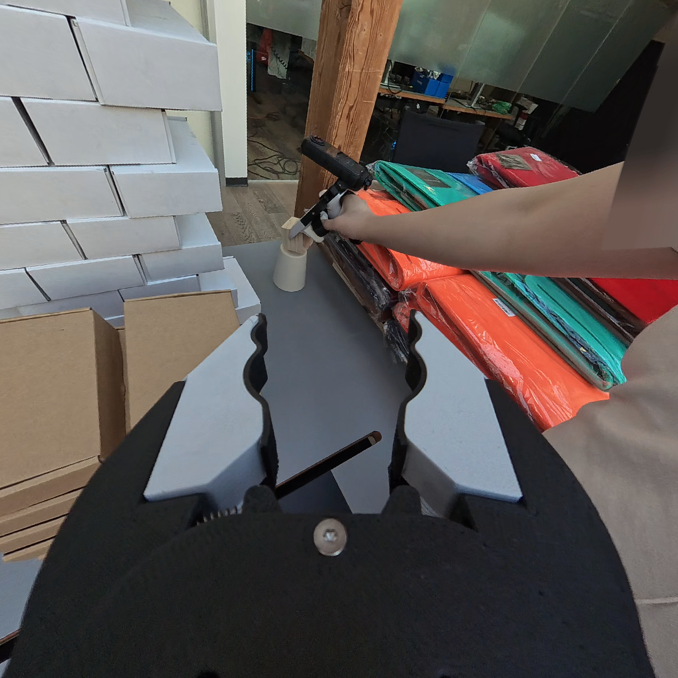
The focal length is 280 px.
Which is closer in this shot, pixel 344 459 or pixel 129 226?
pixel 129 226

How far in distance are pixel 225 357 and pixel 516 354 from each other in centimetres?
50.6

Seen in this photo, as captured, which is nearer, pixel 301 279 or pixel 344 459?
pixel 344 459

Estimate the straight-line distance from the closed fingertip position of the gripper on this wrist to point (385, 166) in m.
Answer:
0.738

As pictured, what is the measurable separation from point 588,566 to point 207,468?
0.250 feet

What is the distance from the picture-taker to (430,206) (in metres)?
0.663

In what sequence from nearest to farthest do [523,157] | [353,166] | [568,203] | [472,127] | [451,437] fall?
[451,437] < [568,203] < [353,166] < [523,157] < [472,127]

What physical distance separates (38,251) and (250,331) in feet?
1.214

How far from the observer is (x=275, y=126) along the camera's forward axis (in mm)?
3270

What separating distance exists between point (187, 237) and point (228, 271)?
8.01 inches

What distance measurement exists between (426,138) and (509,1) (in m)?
2.576

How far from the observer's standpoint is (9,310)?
360 mm

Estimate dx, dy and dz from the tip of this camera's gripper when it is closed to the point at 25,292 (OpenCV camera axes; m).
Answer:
(-0.371, -0.041, 0.184)

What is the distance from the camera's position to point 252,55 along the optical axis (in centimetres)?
365.4

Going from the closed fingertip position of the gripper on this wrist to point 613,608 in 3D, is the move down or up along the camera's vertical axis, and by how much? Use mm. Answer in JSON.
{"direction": "down", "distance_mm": 57}

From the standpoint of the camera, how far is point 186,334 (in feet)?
0.921

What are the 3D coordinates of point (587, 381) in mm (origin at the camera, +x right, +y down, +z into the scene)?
(430, 74, 493)

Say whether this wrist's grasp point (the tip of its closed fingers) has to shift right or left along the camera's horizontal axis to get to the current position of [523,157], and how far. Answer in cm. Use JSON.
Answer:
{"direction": "right", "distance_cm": 60.7}

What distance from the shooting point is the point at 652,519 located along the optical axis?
170 millimetres

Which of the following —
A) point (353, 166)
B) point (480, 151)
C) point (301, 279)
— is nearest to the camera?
point (353, 166)

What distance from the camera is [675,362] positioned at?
0.193 m

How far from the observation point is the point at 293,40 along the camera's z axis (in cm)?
266.5

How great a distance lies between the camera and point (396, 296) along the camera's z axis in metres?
0.611

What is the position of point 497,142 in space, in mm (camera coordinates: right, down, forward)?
(2410, -2989, 4319)

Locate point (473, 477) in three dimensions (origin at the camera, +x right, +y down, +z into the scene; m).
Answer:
(0.030, 0.031, 0.063)

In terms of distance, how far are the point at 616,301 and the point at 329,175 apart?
3.320 feet

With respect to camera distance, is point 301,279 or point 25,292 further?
point 301,279
